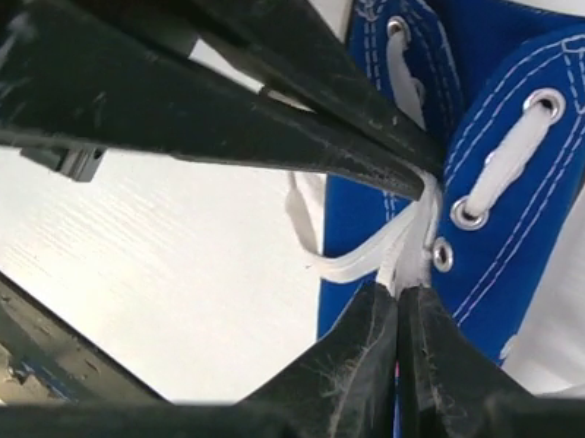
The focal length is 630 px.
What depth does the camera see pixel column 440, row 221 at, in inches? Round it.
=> 6
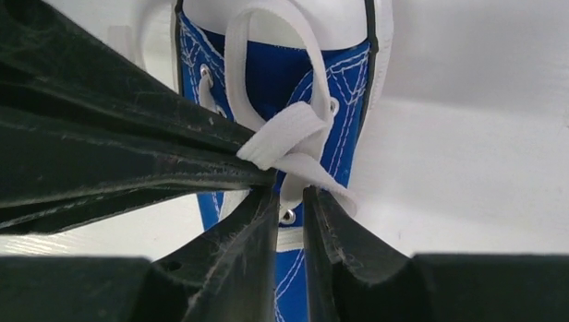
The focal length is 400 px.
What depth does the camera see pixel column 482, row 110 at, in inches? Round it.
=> 7
